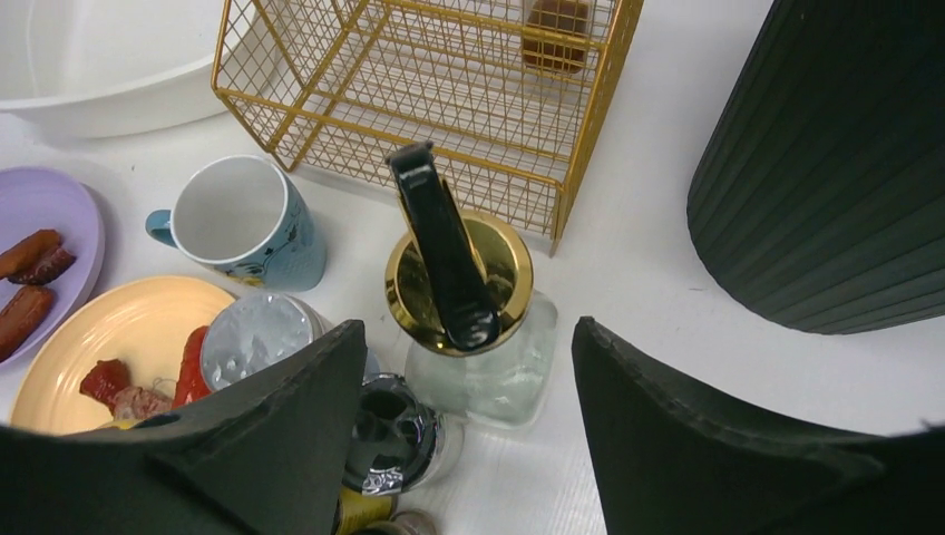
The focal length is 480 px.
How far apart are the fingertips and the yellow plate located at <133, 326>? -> 37.2 centimeters
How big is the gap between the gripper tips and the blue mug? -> 28.8 centimeters
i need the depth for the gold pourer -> 8.4 centimeters
